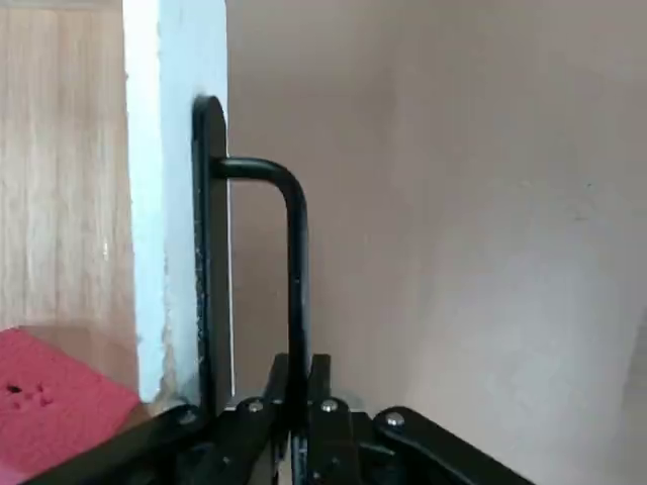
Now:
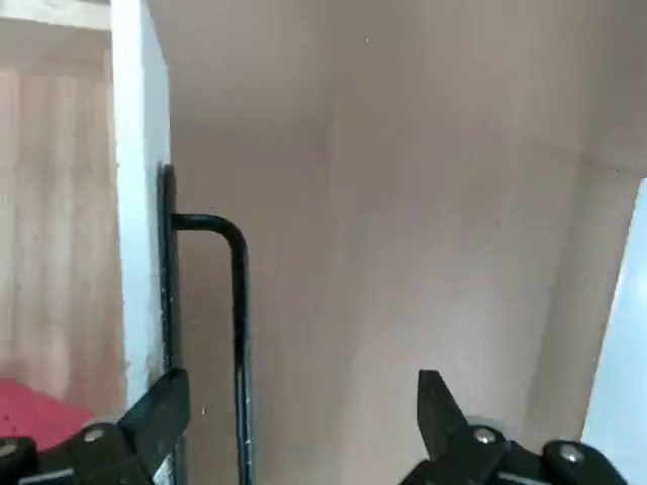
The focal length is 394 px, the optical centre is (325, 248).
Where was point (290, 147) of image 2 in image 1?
[353, 104]
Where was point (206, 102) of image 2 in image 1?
[263, 59]
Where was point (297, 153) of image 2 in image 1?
[360, 111]
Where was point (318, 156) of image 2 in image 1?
[383, 113]
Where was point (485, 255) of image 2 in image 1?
[572, 221]
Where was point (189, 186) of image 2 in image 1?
[247, 150]
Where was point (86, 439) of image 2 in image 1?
on the gripper
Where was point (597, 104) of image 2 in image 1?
out of view
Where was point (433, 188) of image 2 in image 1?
[511, 146]
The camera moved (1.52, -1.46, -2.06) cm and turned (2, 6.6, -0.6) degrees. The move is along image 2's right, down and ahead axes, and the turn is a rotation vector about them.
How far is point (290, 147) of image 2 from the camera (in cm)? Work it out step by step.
In image 1: (353, 104)
Lens distortion: small
With the camera's turn undone = (353, 104) rotated by (-2, -6.6, 0.6) degrees = (309, 120)
Shift in y = 120 - 147 = -27 px
Pixels from centre = 120 - 248 = -128 px
Depth = (focal length * move down - pixels from centre * move ahead) / shift = (394 * (-1.46) - (-128) * (-2.06)) / (-27) = (-575.24 - 263.68) / (-27) = -838.92 / (-27) = 31.1 cm
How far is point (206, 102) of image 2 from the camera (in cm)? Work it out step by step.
In image 1: (263, 59)
Lens distortion: small
With the camera's turn undone = (263, 59) rotated by (-2, -6.6, 0.6) degrees = (219, 70)
Shift in y = 70 - 102 = -32 px
Pixels from centre = 70 - 248 = -178 px
Depth = (focal length * move down - pixels from centre * move ahead) / shift = (394 * (-1.46) - (-178) * (-2.06)) / (-32) = (-575.24 - 366.68) / (-32) = -941.92 / (-32) = 29.4 cm
